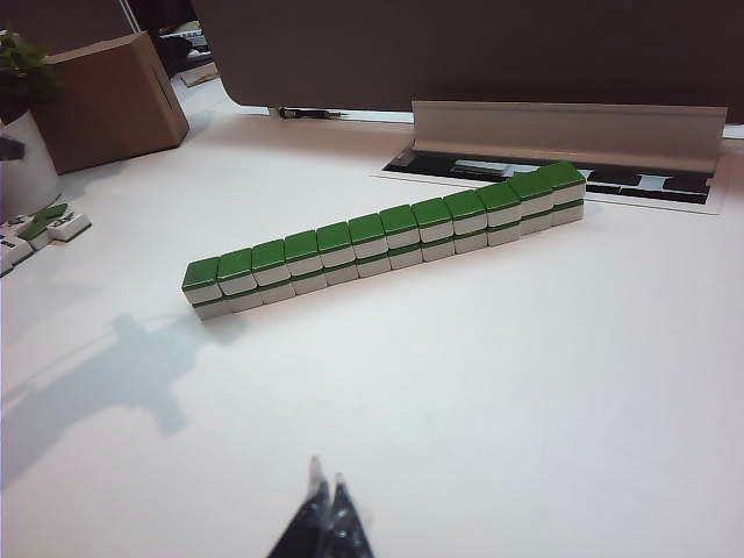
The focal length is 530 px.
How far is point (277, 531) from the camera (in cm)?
33.6
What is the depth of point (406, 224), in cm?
50.2
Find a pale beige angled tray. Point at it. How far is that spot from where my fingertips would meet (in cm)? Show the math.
Where the fingertips would meet: at (329, 483), depth ~ 9.6 cm
Pale beige angled tray: at (564, 122), depth ~ 61.5 cm
Ahead = object depth - fingertip depth = 61.5 - 9.6 = 51.9 cm
Right of the fingertips ~ 22.4 cm
Down from the fingertips ~ -21.6 cm
Total distance = sqrt(ahead**2 + right**2 + down**2) = sqrt(51.9**2 + 22.4**2 + (-21.6)**2) = 60.5 cm
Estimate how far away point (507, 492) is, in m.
0.325
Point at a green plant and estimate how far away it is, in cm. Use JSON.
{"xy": [23, 72], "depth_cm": 75.5}
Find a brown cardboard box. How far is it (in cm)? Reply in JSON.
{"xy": [111, 99], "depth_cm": 86.0}
